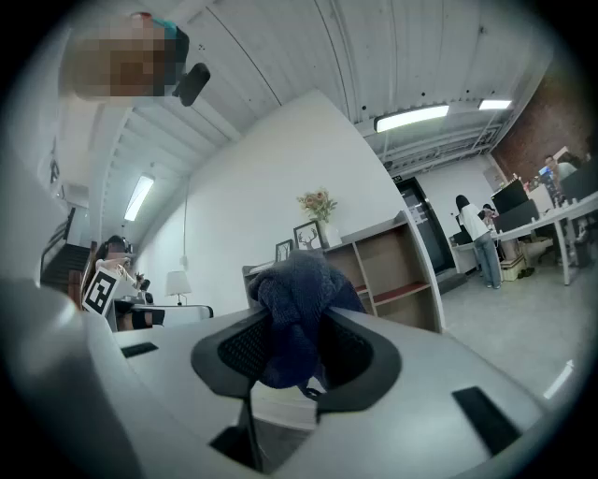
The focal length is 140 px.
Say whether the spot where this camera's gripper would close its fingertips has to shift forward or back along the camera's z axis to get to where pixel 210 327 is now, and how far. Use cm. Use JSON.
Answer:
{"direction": "back", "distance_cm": 4.5}

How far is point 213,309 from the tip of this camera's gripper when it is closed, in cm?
128.3

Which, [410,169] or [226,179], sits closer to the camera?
[226,179]

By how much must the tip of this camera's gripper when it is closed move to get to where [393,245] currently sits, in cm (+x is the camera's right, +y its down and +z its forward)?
(48.9, -1.5, 52.4)

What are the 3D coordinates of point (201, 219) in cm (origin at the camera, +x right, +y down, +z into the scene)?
(-102.0, -19.7, 132.2)

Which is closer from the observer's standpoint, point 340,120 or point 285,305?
point 285,305

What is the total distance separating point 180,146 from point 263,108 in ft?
3.778

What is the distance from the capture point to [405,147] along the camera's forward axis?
2058 millimetres

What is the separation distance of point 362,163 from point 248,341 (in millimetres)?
979

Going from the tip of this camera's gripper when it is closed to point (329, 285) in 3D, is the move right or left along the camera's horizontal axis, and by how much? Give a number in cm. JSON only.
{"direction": "right", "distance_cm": 3.0}

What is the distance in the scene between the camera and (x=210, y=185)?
1.385 m

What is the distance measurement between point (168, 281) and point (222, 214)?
0.705 meters

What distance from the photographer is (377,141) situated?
190.5 cm

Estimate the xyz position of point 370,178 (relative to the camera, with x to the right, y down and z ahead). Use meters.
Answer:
(0.426, -0.351, 0.741)

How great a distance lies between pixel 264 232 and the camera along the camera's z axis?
95.1cm

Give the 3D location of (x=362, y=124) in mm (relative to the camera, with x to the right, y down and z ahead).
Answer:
(927, -1635, 1619)

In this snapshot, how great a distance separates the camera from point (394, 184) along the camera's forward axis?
26.78 inches

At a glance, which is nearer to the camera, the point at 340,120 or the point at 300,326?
the point at 300,326

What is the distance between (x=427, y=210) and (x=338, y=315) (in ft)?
13.244

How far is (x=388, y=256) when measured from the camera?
24.91 inches

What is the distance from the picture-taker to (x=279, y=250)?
2.802 feet

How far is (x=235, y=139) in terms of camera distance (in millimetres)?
1389

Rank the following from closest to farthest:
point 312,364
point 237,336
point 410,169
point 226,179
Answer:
point 237,336 < point 312,364 < point 226,179 < point 410,169

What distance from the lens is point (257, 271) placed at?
0.773 meters

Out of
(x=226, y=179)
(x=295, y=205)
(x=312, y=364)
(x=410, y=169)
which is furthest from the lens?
(x=410, y=169)

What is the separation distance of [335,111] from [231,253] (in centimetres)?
145.3

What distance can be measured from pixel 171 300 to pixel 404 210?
2011 millimetres
